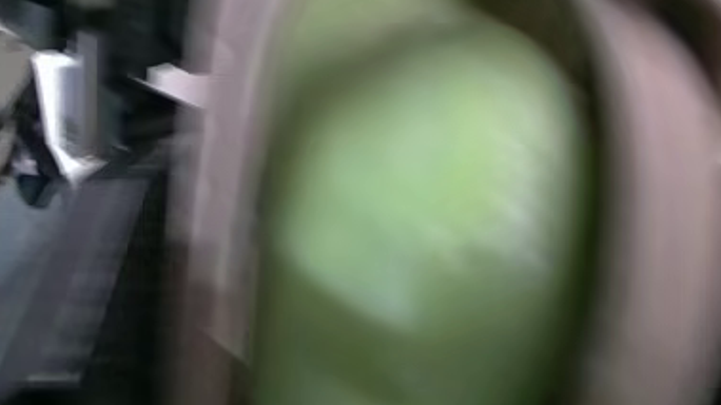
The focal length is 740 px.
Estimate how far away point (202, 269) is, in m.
0.064
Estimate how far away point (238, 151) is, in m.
0.063
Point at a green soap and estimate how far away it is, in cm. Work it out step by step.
Location: (427, 208)
Edge pixels: (262, 264), (581, 289)
Span in the image = √((581 − 262)² + (289 − 264)²) = 320 px
Actual span ≈ 2.6 cm
Distance = focal length × actual span ÷ span in the image = 740 × 2.6 ÷ 320 = 6.0 cm
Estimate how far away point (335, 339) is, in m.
0.060
